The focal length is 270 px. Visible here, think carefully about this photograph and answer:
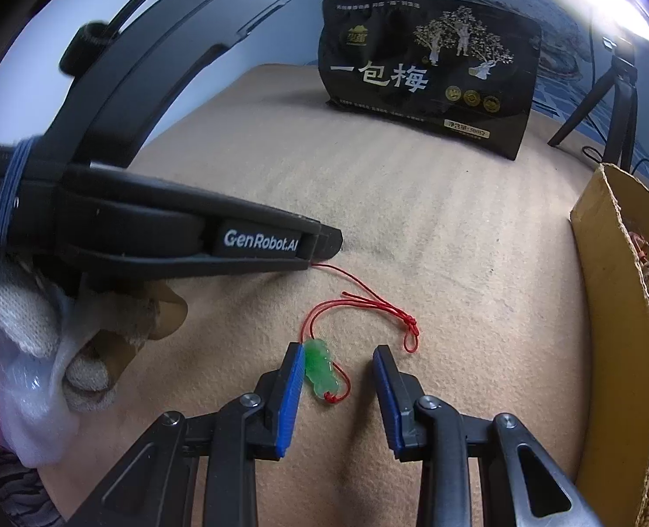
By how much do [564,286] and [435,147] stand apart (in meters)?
0.168

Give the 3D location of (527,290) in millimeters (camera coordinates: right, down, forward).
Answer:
(123, 14, 129)

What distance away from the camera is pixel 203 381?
0.425 feet

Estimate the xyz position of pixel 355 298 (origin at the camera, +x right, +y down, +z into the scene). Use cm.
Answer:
(1.7, 1.9, 14.5)

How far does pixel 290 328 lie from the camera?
0.461ft

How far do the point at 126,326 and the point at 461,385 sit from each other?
0.487 feet

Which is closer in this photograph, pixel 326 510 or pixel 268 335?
pixel 326 510

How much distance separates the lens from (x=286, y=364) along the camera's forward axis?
0.101 metres

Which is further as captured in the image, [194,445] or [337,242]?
[337,242]

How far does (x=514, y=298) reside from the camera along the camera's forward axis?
12.8 centimetres

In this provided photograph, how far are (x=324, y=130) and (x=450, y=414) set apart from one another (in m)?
0.274

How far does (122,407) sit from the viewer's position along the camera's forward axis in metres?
0.124

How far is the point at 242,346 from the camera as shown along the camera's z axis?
138 millimetres

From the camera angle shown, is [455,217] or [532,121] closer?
[455,217]

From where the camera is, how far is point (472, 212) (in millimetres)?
169

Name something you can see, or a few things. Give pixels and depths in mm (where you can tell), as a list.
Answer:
- black snack bag (428, 77): 206 mm
- green pendant (320, 369): 122 mm
- red cord (376, 304)
- cardboard box (612, 325)

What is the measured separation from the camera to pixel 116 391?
131mm

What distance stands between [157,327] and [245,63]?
0.580 metres
